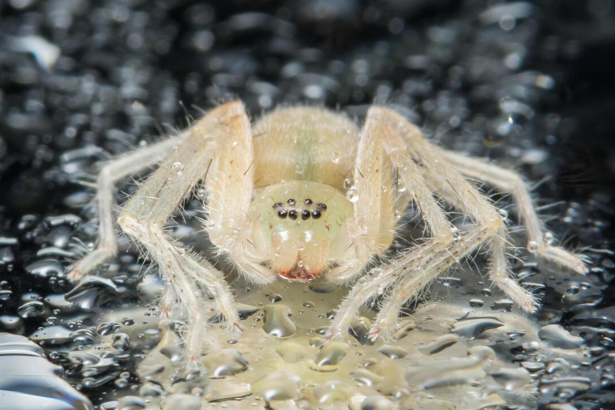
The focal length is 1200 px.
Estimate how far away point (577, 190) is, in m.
0.046
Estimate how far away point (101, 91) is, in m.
0.054
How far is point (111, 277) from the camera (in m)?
0.042
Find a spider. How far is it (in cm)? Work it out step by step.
Location: (314, 213)
Edge pixels: (96, 201), (581, 259)
Size in the image = sqrt((581 - 96)^2 + (259 - 201)^2) = 488 px
Real size ≈ 1.7 cm
Distance = focal length * real size / size in the image = 1200 * 1.7 / 488 = 4.2 cm
